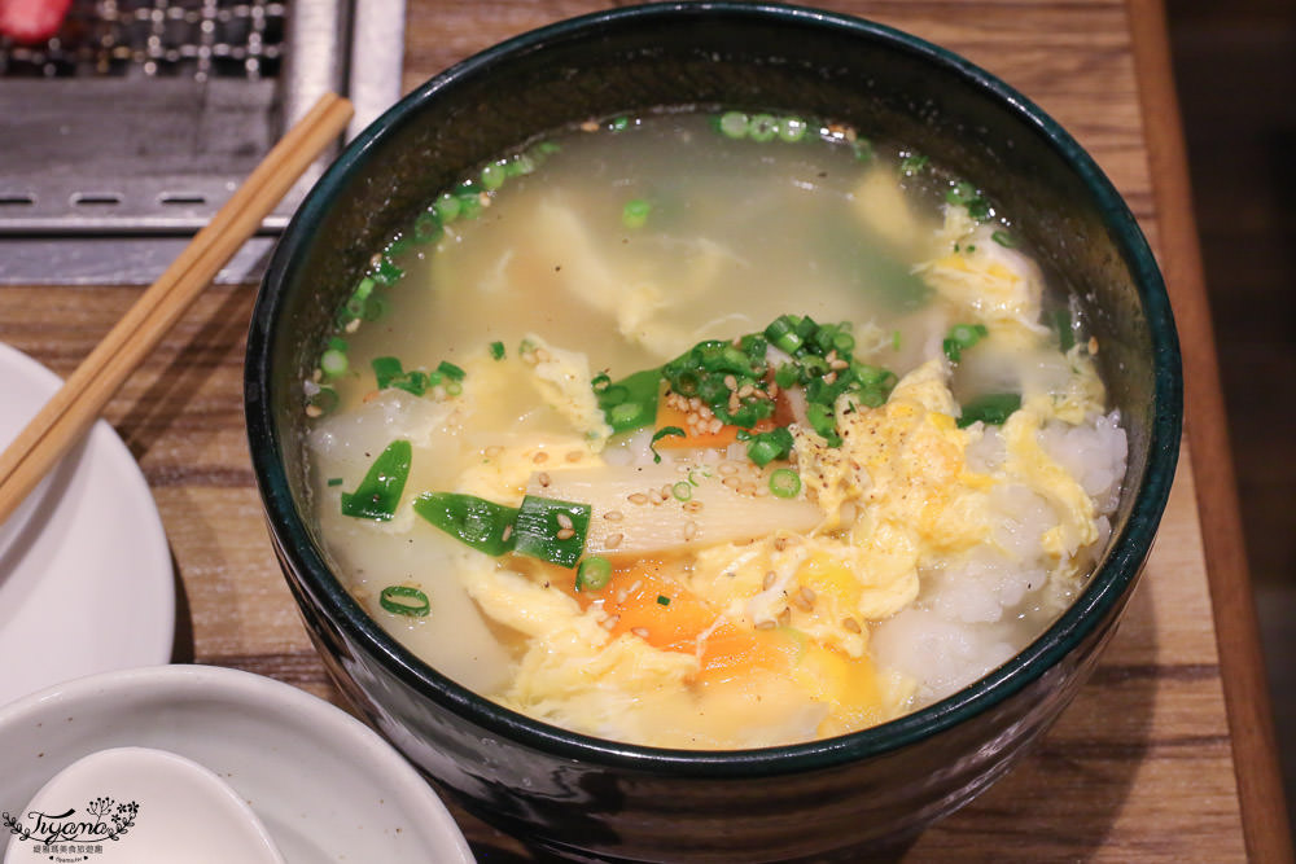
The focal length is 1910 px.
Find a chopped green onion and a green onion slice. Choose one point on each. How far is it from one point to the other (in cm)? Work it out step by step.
Chopped green onion: at (469, 520), depth ≈ 29.0 cm
Green onion slice: at (381, 485), depth ≈ 29.3 cm
Gap across the image ≈ 1.5 cm
Depth gap = 29.3 - 29.0 = 0.3 cm
Straight-line distance = √(gap across the image² + depth gap²) = √(1.5² + 0.3²) = 1.5 cm
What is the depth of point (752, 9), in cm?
30.8
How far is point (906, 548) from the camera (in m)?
0.290
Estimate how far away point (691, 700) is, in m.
0.277
